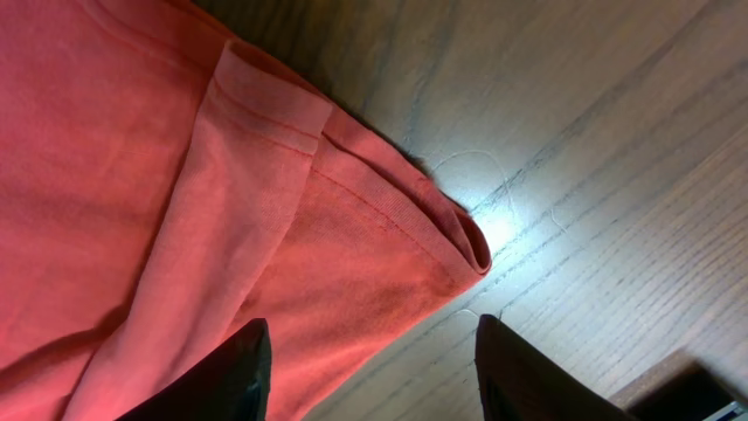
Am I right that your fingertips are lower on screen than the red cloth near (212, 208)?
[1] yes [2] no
1
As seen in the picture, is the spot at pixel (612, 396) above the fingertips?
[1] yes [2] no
2
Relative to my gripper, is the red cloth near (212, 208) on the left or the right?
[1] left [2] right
1
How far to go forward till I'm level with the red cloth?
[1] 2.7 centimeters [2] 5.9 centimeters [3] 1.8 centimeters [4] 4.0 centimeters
2
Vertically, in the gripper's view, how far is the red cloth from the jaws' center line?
up: 1.1 centimeters
